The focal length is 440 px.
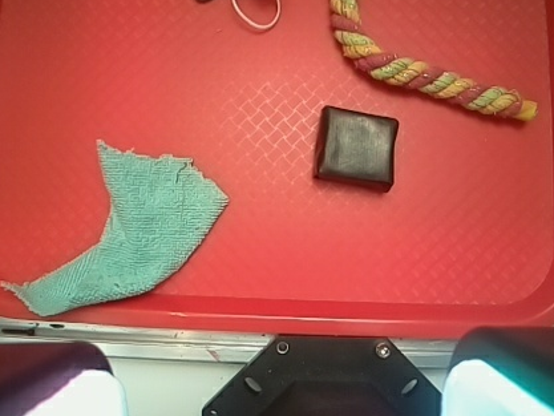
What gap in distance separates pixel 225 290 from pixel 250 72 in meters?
0.143

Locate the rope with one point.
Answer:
[387,64]

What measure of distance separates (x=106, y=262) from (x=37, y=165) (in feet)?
0.276

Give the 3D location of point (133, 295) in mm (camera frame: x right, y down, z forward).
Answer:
(-90, 55, 272)

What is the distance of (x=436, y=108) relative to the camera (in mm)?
285

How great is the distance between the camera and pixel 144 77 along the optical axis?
0.948 ft

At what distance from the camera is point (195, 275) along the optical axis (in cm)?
27.9

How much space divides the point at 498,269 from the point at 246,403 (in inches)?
7.00

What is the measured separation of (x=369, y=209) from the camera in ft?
0.922

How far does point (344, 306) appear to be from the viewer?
0.274 meters

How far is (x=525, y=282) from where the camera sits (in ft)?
0.914

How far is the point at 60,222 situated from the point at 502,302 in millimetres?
292

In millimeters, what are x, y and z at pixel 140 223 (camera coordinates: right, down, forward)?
(-85, 10, 271)

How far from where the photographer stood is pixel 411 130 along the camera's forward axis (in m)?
0.284

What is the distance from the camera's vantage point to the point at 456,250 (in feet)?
0.917
